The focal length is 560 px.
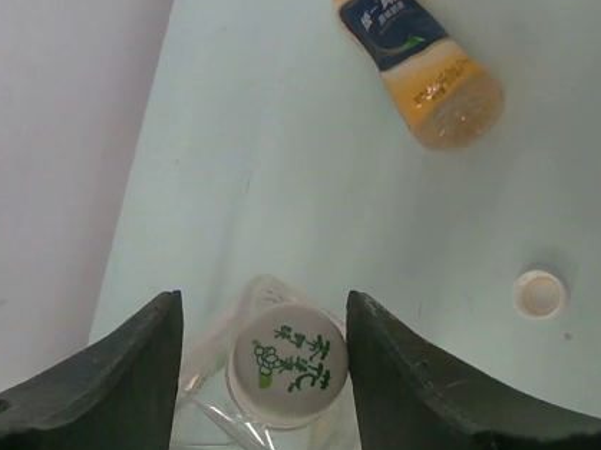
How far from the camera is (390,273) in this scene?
454mm

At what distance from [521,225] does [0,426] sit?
379mm

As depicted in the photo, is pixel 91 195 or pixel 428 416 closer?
pixel 428 416

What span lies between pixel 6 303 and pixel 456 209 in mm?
599

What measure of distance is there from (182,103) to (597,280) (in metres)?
0.517

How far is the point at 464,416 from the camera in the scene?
0.072 metres

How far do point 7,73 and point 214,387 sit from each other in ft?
2.152

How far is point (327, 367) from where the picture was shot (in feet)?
0.467

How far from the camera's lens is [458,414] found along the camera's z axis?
72 mm

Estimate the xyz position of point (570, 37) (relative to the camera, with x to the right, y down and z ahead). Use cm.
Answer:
(18.3, -12.8, 39.5)

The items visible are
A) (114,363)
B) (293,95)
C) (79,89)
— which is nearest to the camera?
(114,363)

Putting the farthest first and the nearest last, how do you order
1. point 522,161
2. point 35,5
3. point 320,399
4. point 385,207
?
point 35,5
point 385,207
point 522,161
point 320,399

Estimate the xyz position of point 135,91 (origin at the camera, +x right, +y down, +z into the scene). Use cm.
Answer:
(-24.0, -19.5, 80.9)

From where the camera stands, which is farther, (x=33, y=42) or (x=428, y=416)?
(x=33, y=42)

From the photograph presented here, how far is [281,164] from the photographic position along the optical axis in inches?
22.16

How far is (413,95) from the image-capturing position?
39.8 centimetres

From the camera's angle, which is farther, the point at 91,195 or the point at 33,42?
the point at 91,195

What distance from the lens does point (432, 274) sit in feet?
1.409

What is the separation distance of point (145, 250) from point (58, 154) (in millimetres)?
189

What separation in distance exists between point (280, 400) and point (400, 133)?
366mm

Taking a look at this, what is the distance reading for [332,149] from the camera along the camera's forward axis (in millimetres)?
521

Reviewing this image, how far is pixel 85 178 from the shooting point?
0.774m

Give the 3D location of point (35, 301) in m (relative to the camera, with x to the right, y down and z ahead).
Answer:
(-0.367, 0.106, 0.750)
